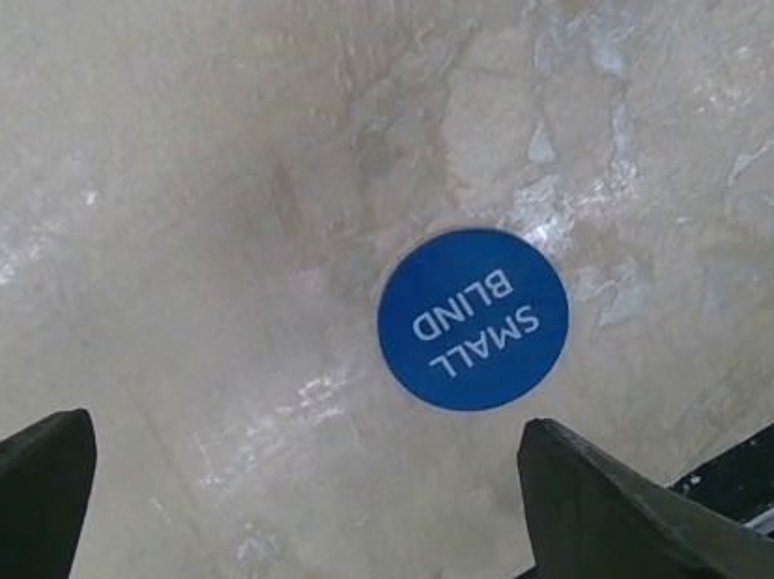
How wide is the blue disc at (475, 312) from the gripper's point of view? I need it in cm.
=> 4.9 cm
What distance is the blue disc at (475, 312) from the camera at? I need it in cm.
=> 20.6 cm
